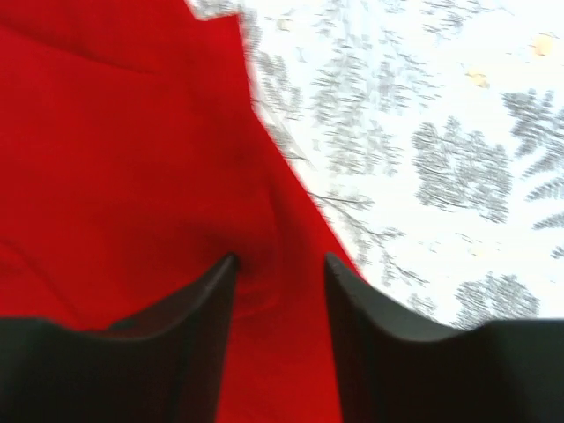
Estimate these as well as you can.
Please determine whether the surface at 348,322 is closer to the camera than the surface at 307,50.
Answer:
Yes
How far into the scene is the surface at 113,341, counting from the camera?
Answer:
4.5 centimeters
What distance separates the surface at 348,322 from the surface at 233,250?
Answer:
8.7 centimeters
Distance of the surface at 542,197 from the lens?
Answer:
20.3 centimeters
